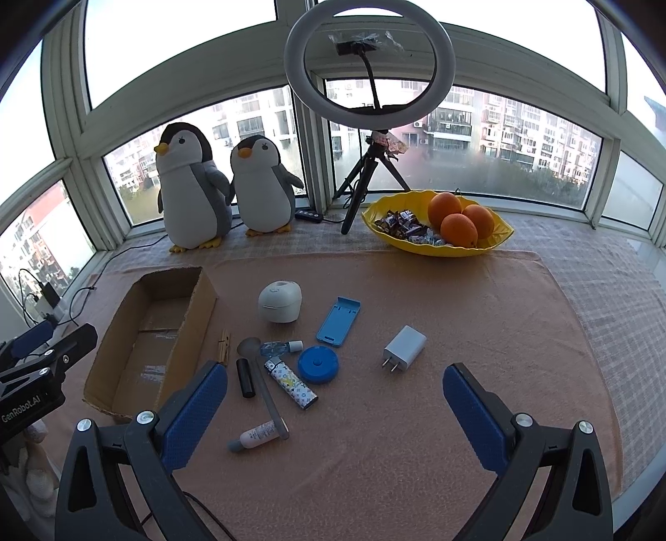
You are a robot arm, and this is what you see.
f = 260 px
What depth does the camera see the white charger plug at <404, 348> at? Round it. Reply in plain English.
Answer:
It's about 29 cm away.
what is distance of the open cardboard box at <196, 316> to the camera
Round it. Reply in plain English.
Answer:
Looks like 34 cm.
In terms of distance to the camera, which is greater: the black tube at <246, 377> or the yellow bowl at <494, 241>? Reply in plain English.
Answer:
The yellow bowl sits farther back.
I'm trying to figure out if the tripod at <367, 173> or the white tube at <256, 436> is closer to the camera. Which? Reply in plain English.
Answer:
The white tube is in front.
